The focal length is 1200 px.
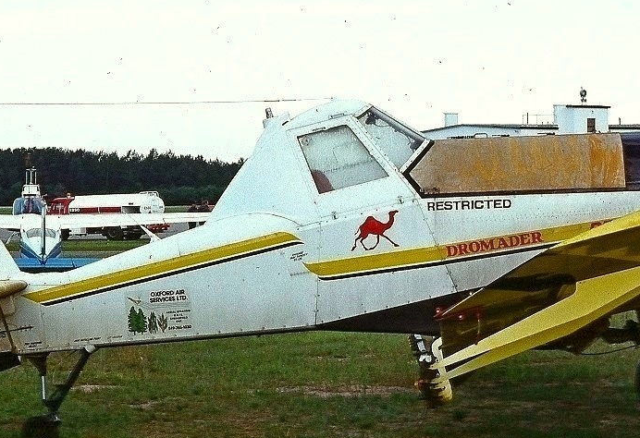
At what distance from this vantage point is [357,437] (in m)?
11.2

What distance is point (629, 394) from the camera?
1320cm

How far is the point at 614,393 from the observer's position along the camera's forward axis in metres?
13.4

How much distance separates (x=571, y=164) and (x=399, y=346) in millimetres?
8365

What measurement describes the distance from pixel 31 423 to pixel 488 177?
4726 millimetres

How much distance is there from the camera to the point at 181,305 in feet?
35.5

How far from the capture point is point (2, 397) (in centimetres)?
1374

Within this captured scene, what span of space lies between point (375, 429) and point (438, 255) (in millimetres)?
2094

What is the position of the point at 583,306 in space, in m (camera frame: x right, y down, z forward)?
(2.12, 0.70, 9.59)

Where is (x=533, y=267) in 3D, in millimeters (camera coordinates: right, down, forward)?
(1723, 392, 9625)

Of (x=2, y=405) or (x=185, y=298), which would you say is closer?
(x=185, y=298)

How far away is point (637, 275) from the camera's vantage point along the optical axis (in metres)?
9.63

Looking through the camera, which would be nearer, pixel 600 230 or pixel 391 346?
pixel 600 230

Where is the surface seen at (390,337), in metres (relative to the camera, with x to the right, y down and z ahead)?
(1.20, 2.02, 20.28)

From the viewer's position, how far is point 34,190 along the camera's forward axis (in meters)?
48.9

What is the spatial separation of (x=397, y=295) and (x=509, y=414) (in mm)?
2565

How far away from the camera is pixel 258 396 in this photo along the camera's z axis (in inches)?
539

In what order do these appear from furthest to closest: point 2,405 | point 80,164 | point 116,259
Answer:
1. point 80,164
2. point 2,405
3. point 116,259

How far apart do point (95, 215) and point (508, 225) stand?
52505 mm

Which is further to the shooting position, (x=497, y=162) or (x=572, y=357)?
(x=572, y=357)

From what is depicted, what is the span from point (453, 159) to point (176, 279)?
2.71 metres

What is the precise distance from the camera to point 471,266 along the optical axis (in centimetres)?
1054

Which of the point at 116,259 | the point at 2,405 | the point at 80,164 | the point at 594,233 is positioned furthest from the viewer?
the point at 80,164
